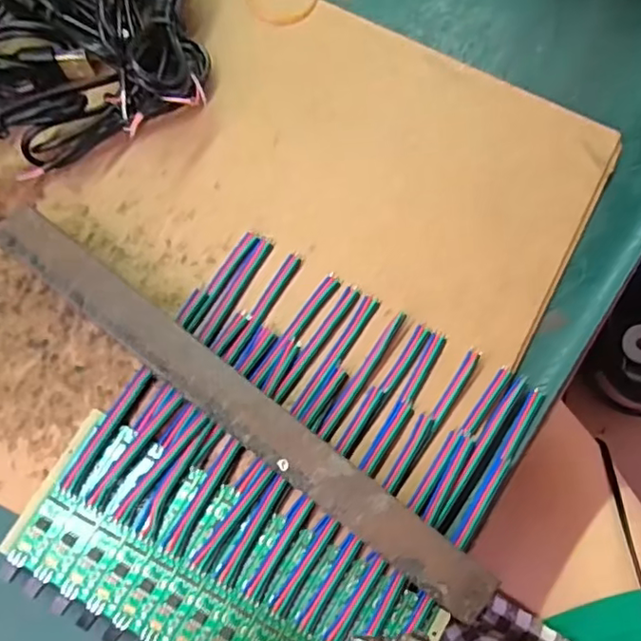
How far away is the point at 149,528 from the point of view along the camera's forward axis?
235 mm

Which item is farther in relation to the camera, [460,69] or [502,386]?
[460,69]

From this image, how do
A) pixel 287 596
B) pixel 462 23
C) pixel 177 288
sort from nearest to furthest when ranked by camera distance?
pixel 287 596, pixel 177 288, pixel 462 23

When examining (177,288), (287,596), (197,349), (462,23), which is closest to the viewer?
(287,596)

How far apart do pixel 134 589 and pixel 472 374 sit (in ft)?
0.519

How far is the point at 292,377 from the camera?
247 mm

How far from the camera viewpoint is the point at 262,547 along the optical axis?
0.226 meters

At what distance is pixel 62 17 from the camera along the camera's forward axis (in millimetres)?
292

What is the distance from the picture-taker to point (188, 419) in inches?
9.72

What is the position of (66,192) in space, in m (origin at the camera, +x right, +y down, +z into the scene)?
(-0.106, -0.052, 0.288)

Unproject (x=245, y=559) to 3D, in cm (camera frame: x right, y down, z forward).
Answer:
(-2.9, 9.4, 22.5)

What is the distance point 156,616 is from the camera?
0.223 m

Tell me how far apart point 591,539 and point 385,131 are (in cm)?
27.2

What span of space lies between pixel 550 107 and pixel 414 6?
0.084 meters

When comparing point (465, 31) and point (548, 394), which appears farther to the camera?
point (465, 31)

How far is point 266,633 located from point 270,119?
219 mm

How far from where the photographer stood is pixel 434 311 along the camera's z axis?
24.7cm

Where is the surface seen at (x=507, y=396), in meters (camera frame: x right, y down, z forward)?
(0.077, 0.031, 0.232)

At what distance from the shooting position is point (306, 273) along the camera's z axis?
0.262 meters

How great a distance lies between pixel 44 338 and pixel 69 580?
100mm

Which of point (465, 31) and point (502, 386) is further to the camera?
point (465, 31)

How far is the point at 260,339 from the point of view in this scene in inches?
9.97

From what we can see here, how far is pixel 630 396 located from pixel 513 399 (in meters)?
0.796
